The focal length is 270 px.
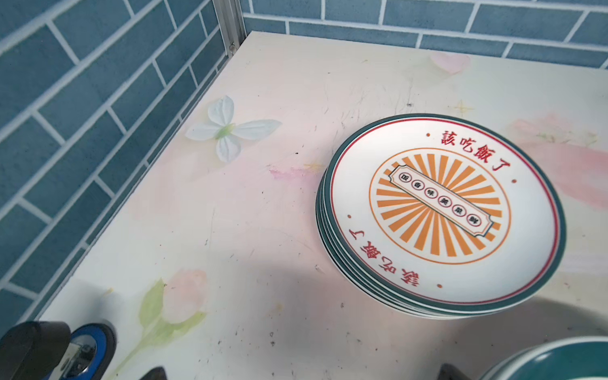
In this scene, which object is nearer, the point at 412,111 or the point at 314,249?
the point at 314,249

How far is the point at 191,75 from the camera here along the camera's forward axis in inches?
17.29

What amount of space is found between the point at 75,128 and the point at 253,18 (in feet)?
1.144

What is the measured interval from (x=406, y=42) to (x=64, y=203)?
504mm

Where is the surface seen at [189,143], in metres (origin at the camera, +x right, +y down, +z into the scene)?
(-0.144, -0.053, 0.346)

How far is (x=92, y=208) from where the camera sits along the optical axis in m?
0.307

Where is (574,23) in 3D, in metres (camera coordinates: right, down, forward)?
(0.350, -0.199, 0.383)

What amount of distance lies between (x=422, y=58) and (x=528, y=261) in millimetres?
313

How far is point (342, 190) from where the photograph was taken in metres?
0.240

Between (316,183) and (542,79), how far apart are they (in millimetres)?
330

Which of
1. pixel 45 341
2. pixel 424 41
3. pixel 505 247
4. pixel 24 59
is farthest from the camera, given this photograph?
pixel 424 41

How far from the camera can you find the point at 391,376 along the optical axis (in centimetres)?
18.5

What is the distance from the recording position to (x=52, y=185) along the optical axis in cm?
27.1

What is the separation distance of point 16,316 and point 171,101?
29.3cm

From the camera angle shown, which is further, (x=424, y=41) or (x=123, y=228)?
(x=424, y=41)

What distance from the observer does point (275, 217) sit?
0.883 ft

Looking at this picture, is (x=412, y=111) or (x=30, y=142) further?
(x=412, y=111)

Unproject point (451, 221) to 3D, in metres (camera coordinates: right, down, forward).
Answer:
(0.121, 0.025, 0.222)

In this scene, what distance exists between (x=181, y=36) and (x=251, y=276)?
0.352 metres

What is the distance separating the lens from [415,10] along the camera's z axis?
42.6 centimetres

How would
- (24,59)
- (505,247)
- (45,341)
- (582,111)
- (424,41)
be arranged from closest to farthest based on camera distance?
1. (45,341)
2. (505,247)
3. (24,59)
4. (582,111)
5. (424,41)

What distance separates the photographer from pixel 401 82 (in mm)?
383

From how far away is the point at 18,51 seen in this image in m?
0.240
